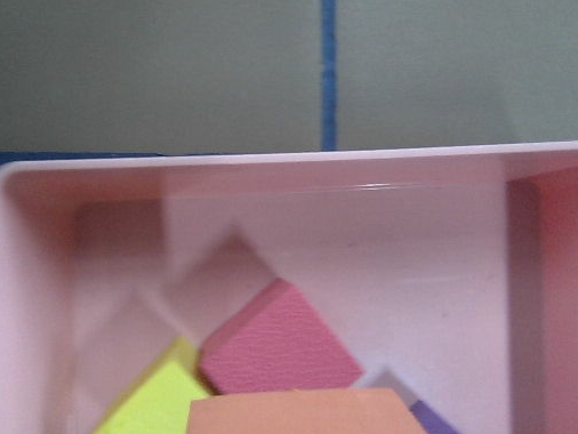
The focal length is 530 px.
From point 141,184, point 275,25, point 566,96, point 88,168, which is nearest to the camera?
point 88,168

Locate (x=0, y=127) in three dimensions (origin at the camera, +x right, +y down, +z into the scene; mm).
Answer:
(-175, -55, 317)

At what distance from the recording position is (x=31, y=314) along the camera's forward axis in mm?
254

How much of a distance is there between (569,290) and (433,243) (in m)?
0.10

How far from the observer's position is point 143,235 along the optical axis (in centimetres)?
32.7

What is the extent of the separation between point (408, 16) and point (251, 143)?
13.7 cm

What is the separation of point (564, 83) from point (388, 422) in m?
0.32

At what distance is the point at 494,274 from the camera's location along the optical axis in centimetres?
36.5

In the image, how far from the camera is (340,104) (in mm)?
353

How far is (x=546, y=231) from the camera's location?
37.2 centimetres

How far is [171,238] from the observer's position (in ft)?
1.08

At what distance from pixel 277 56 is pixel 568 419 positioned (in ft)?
1.04

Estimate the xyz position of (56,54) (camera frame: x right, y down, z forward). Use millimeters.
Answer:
(-143, -100, 324)

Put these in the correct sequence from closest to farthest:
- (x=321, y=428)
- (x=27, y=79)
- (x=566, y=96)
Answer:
(x=321, y=428) → (x=27, y=79) → (x=566, y=96)

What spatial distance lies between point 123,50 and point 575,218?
318 millimetres

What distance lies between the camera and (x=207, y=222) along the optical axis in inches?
13.17

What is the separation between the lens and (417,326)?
0.35 meters

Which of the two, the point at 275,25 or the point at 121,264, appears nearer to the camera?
the point at 121,264

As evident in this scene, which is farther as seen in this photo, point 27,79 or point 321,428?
point 27,79

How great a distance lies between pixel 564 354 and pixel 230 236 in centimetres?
24.4

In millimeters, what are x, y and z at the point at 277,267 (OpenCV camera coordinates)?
(-8, 33, 341)

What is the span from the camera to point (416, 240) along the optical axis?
0.36m

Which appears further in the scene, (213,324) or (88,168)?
(213,324)
